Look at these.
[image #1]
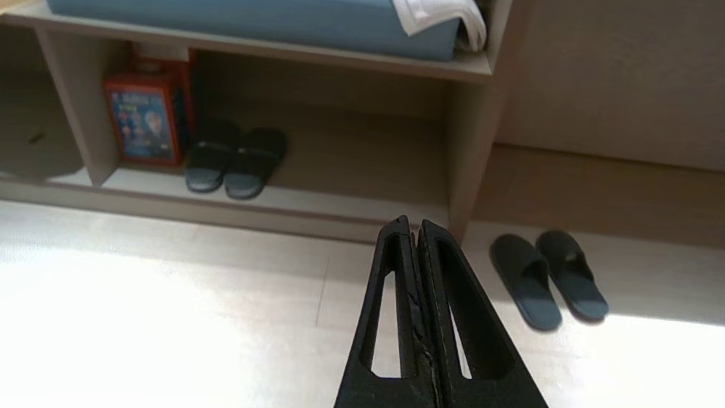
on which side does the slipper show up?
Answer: right
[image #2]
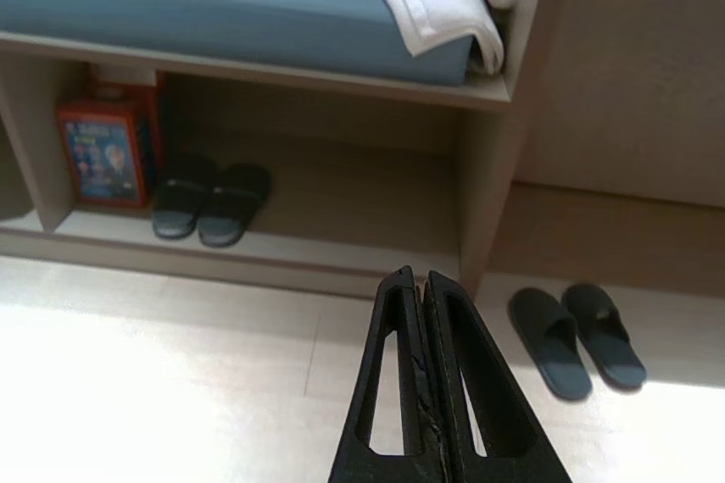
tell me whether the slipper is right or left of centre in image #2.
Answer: right
